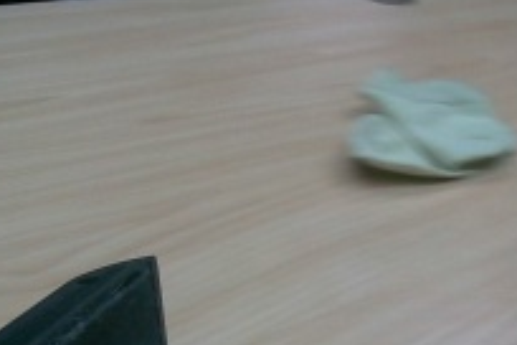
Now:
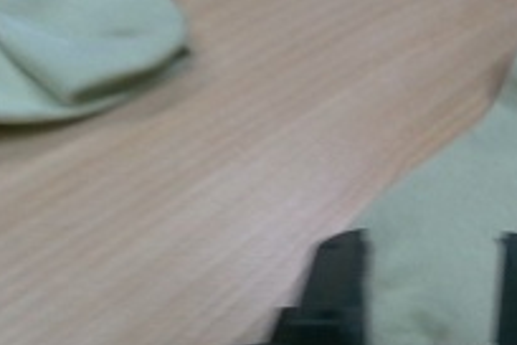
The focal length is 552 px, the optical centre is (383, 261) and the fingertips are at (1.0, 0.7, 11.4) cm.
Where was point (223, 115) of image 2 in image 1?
out of view
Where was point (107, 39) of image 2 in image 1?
[470, 140]
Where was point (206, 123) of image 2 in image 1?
out of view
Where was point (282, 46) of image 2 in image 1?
out of view
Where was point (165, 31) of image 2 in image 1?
[503, 138]
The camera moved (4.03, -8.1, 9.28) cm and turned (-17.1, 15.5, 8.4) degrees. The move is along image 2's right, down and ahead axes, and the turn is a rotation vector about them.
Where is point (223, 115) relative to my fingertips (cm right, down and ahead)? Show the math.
In image 1: out of view, so can't triangulate
Depth by eye ≈ 17.8 cm
Right of the camera = (x − centre x) × depth ÷ focal length = (223 − 383) × 17.8 ÷ 552 = -5.2 cm
Down from the camera = (y − centre y) × depth ÷ focal length = (115 − 261) × 17.8 ÷ 552 = -4.7 cm
From the fingertips = (right, down, depth) − fingertips = (-5.2, -4.7, 17.8) − (1.0, 0.7, 11.4) = (-6.2, -5.4, 6.4) cm
If I closed now, would that point be between the fingertips? no
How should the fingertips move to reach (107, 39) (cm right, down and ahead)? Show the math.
In image 1: (470, 140)
Lens distortion: small
Corrected for the turn = (470, 140) rotated by (17.1, -15.5, -8.4) degrees = (286, -53)
Parallax in x = 286 − 107 = 179 px
Pixels from centre = 286 − 383 = -97 px
Depth = (focal length × move right − pixels from centre × move ahead) ÷ parallax = (552 × 4.03 − (-97) × 9.28) ÷ 179 = (2224.56 − (-900.16)) ÷ 179 = 3124.72 ÷ 179 = 17.5 cm
Right of the camera = (x − centre x) × depth ÷ focal length = (107 − 383) × 17.5 ÷ 552 = -8.8 cm
Down from the camera = (y − centre y) × depth ÷ focal length = (39 − 261) × 17.5 ÷ 552 = -7.0 cm
From the fingertips = (right, down, depth) − fingertips = (-8.8, -7.0, 17.5) − (1.0, 0.7, 11.4) = (-9.8, -7.7, 6.1) cm
If I closed now, would that point be between the fingertips? no
